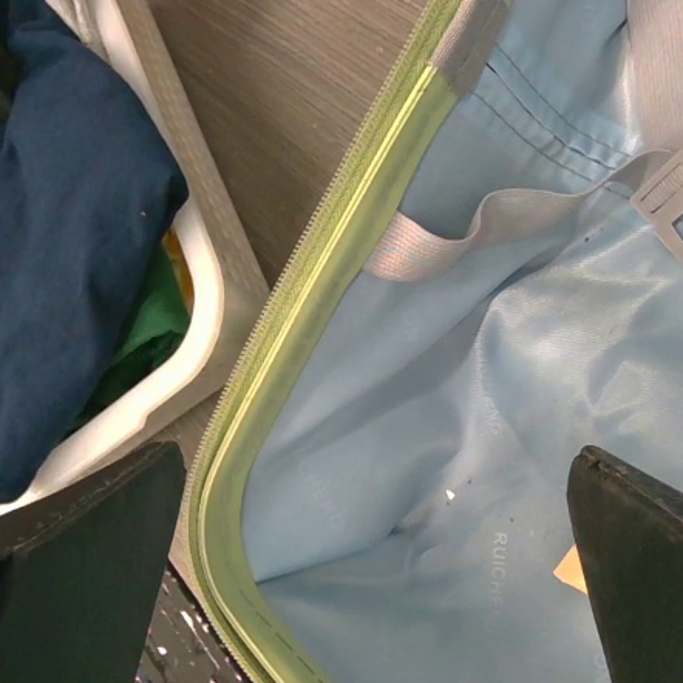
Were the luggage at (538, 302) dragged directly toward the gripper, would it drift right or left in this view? left
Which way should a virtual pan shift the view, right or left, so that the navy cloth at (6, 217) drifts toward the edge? right
